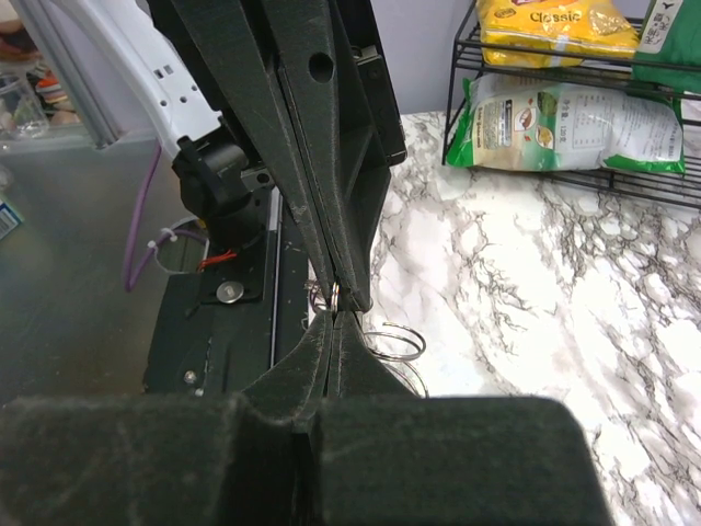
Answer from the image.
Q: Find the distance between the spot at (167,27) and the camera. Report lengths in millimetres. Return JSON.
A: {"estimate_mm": 148}
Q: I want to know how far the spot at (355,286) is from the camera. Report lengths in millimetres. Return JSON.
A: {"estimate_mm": 142}
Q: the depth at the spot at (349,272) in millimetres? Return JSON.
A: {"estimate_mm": 142}
